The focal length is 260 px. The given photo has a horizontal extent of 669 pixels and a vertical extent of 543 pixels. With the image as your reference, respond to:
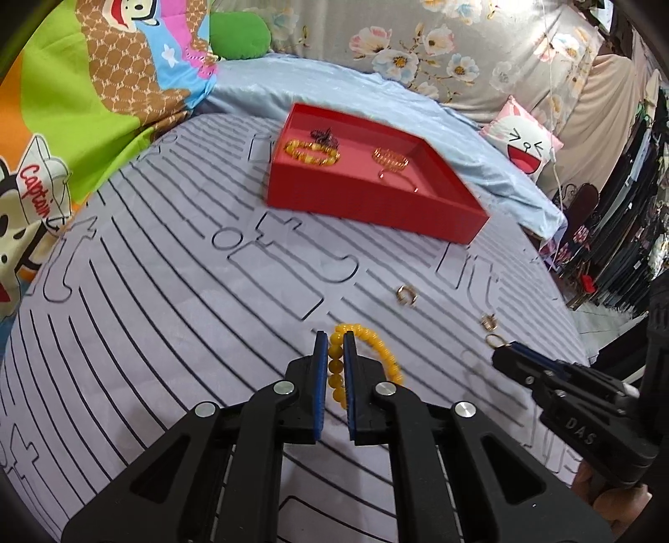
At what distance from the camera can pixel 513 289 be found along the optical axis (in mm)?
265

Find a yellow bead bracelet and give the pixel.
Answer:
(376, 346)

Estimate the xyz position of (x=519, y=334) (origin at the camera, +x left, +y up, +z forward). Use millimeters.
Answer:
(-199, -68, 219)

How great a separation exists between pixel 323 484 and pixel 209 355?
100mm

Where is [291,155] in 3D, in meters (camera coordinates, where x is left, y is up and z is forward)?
(0.056, 0.153, 0.311)

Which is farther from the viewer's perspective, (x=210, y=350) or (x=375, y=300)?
(x=375, y=300)

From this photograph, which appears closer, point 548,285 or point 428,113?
point 548,285

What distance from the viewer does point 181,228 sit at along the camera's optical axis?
18.7 cm

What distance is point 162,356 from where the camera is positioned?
123mm

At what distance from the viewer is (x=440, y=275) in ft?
0.787

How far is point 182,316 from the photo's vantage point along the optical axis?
0.472 feet

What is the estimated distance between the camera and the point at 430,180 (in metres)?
0.375

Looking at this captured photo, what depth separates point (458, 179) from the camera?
31.1 cm

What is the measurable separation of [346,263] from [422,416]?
0.162 metres

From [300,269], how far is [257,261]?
33 millimetres

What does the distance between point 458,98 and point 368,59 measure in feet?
1.664

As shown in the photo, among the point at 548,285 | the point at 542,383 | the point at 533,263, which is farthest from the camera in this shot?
the point at 533,263

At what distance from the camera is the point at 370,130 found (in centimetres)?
39.2

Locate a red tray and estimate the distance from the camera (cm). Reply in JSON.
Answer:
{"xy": [368, 205], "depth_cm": 23.7}
